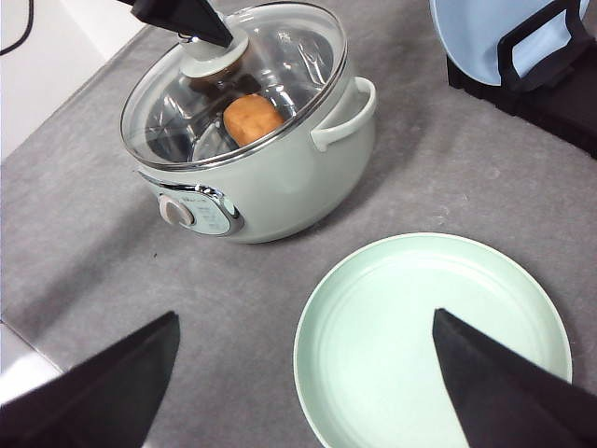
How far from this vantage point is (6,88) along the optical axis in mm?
750

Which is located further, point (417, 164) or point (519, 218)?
point (417, 164)

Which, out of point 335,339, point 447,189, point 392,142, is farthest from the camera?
point 392,142

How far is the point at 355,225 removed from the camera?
433mm

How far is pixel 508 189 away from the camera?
15.73 inches

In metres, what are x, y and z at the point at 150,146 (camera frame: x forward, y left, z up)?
(0.424, 0.156, 0.077)

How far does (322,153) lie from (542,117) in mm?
230

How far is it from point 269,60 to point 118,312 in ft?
1.090

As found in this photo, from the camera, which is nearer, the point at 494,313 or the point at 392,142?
the point at 494,313

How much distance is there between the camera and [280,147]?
345mm

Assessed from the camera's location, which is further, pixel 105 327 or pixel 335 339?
pixel 105 327

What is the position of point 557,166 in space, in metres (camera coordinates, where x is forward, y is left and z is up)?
(0.398, -0.235, 0.053)

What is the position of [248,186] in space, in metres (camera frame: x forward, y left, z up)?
(0.361, 0.050, 0.031)

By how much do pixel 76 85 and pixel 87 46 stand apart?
0.081m

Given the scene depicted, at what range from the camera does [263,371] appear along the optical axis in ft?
1.230

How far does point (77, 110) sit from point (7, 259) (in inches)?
13.00

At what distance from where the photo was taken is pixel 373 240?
16.35 inches

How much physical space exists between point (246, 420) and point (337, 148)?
9.63 inches

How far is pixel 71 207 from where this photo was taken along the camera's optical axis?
61.6cm

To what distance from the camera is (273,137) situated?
0.339 m

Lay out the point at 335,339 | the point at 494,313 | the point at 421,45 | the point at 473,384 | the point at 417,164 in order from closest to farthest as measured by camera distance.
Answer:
the point at 473,384 < the point at 494,313 < the point at 335,339 < the point at 417,164 < the point at 421,45

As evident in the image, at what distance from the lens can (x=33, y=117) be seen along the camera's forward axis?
79.6cm

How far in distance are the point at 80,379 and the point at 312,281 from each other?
33.1 centimetres
